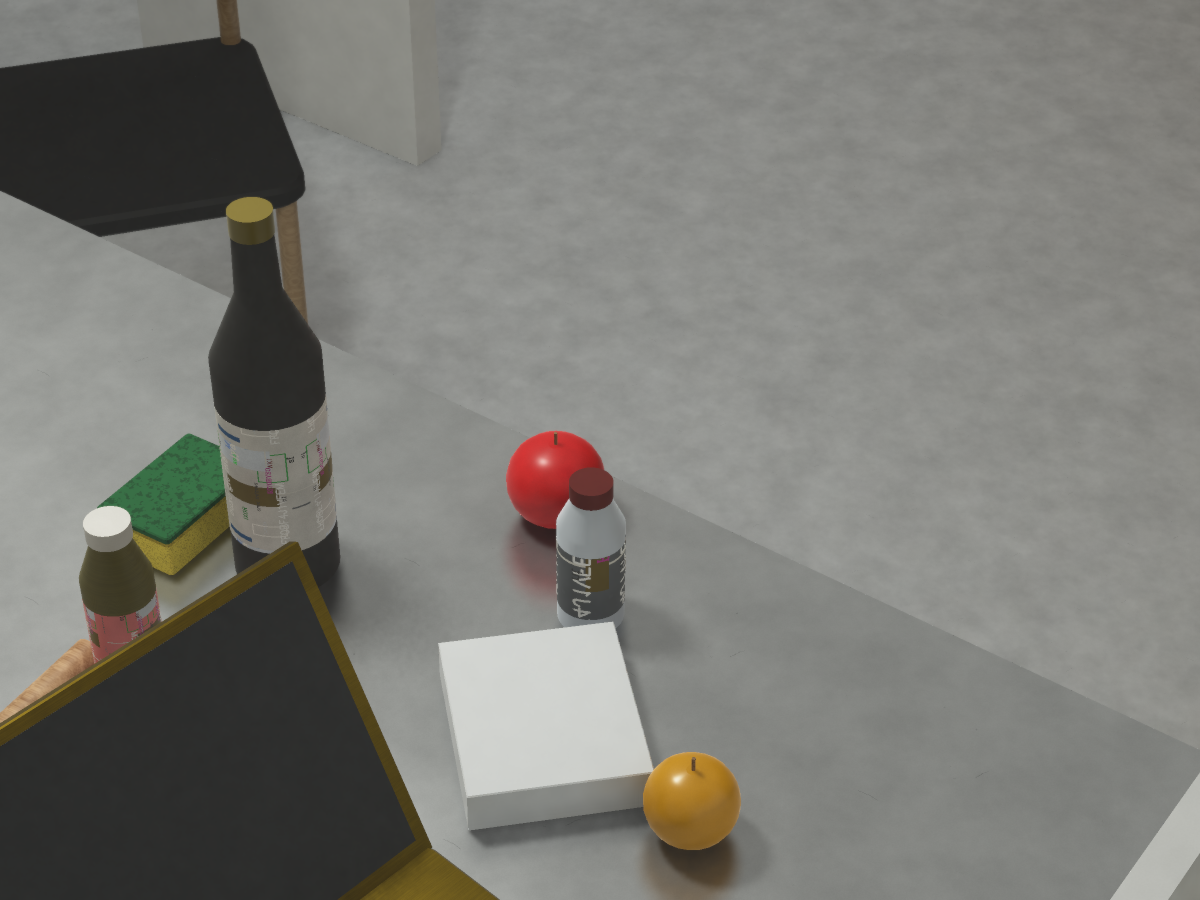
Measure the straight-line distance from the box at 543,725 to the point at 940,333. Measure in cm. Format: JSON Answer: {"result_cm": 205}
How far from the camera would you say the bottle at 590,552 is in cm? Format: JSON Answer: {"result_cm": 154}
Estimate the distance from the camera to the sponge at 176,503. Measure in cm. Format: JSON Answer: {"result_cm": 164}
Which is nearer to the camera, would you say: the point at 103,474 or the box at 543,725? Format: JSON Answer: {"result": "box at 543,725"}
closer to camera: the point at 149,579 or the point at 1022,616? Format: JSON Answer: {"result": "point at 149,579"}
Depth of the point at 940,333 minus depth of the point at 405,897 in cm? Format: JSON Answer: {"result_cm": 203}
